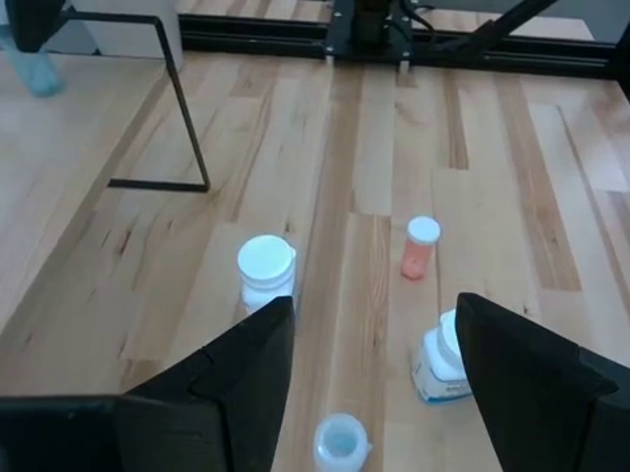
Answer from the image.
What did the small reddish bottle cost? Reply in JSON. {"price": null, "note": "can't tell from the photo"}
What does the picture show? A view between two black gripper fingers of several small bottles and containers standing on a light wooden tabletop, with dark metal equipment at the far edge.
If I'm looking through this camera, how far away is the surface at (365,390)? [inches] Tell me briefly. The z-distance from the camera to the surface at (365,390) is 12.7 inches.
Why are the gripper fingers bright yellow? The gripper fingers are black, not yellow.
